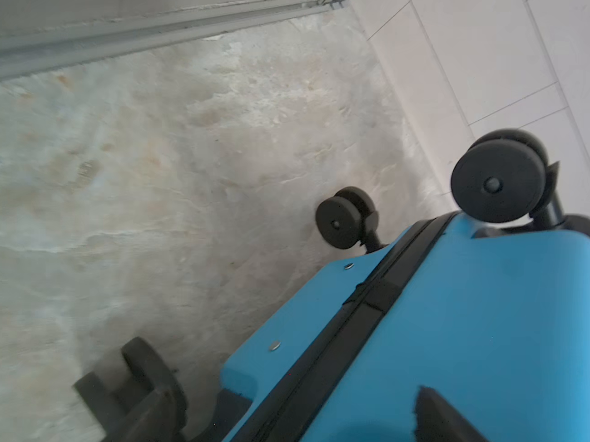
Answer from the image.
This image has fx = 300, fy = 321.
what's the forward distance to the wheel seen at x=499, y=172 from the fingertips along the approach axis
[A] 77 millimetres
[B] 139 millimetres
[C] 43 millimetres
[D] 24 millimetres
B

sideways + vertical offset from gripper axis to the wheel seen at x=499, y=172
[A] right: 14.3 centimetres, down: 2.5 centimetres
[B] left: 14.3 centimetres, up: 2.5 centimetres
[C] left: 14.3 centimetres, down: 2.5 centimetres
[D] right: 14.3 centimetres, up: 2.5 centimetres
D

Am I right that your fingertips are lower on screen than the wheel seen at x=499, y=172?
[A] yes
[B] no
A

